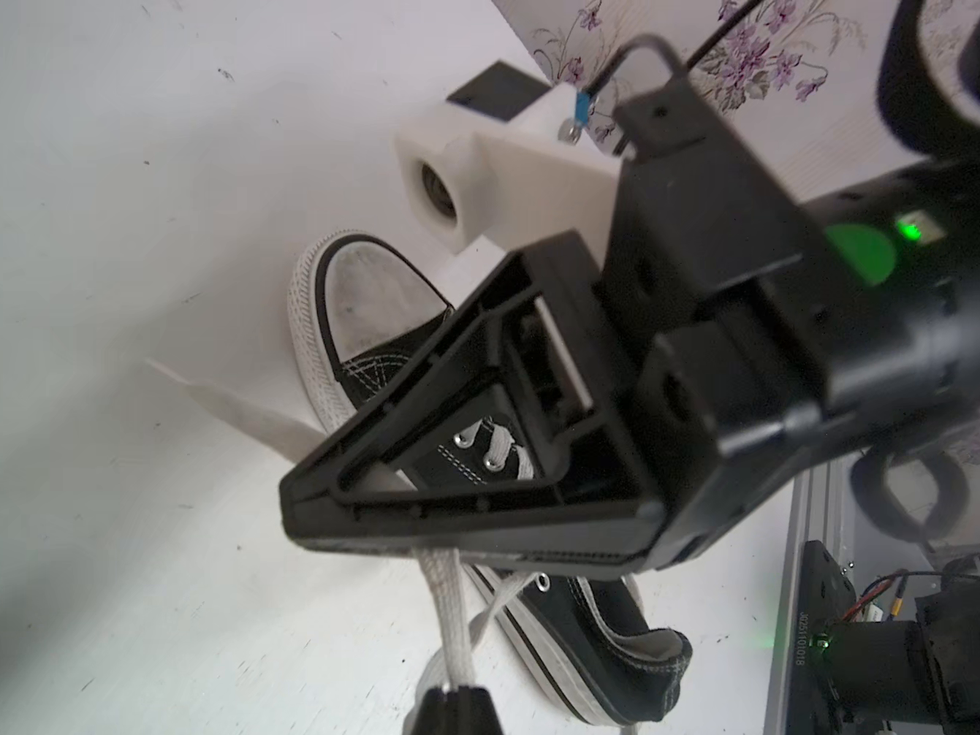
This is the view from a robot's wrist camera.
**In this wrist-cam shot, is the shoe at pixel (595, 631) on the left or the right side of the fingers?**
Pretty sure it's right.

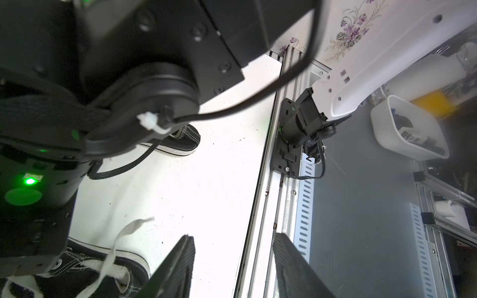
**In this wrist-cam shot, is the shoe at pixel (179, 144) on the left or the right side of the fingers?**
Pretty sure it's left.

